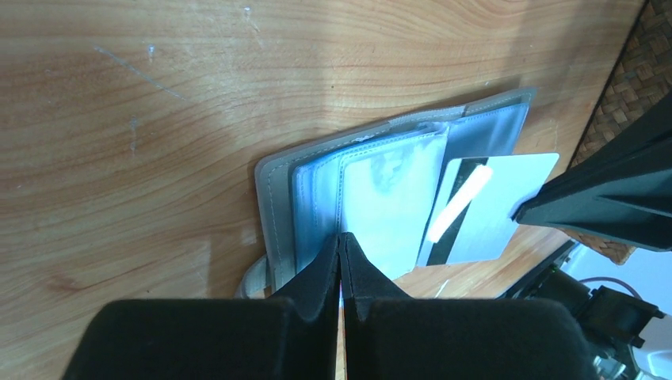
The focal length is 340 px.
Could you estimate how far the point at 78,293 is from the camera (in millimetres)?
97

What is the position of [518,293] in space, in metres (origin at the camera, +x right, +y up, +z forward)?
(0.255, -0.144, 0.491)

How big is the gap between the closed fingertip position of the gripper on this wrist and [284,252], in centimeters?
2.8

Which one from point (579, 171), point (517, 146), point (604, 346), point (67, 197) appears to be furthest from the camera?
point (604, 346)

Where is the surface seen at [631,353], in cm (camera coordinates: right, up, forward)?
(35.5, -19.6, 41.4)

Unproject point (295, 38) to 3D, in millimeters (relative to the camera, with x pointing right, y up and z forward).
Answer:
(-13, 45, 98)

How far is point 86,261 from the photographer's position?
0.309ft

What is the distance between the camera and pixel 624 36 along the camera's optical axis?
25.1 centimetres

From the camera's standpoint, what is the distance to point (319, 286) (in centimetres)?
8.5

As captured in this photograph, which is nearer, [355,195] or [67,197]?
[67,197]

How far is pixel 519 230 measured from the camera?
0.351 m

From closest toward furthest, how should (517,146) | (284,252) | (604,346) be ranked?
(284,252), (517,146), (604,346)

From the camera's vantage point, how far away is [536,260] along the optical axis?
0.486 m

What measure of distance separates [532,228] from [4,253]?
0.416 m

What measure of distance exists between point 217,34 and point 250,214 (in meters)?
0.060

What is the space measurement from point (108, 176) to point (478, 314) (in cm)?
9.2

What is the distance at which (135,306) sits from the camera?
0.111 ft

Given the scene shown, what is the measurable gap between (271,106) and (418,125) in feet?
0.233

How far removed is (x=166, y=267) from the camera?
111mm

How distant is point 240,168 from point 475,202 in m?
0.124

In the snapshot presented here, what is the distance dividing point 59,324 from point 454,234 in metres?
0.175

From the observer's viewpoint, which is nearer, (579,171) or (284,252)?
(284,252)

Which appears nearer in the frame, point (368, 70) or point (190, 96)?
point (190, 96)

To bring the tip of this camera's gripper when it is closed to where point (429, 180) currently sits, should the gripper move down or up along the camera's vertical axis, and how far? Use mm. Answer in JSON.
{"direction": "up", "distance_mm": 25}

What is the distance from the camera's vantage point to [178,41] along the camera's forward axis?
3.17 inches

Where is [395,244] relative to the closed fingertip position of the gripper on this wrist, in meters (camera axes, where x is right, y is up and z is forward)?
(0.028, -0.008, 0.029)

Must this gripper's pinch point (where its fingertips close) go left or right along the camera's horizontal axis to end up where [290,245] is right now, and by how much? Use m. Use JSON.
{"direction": "left", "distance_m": 0.019}
